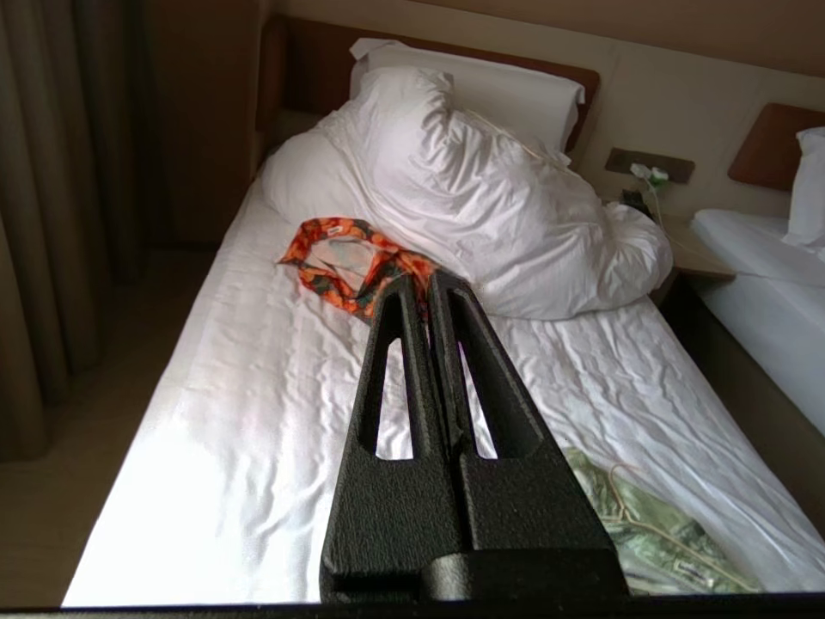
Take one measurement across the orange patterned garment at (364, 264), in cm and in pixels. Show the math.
Actual span: about 19.9 cm
Edge pixels: (340, 307), (382, 235)
Span in pixels = sqrt((382 - 340)^2 + (307 - 235)^2) = 83 px
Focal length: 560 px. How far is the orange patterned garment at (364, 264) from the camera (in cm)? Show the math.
Distance = focal length * actual span / span in pixels = 560 * 19.9 / 83 = 134.3 cm
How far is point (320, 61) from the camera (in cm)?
182.5
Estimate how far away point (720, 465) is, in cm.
102.7
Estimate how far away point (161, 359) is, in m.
1.771
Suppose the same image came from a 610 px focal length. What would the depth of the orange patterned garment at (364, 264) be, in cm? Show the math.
Distance = focal length * actual span / span in pixels = 610 * 19.9 / 83 = 146.3 cm
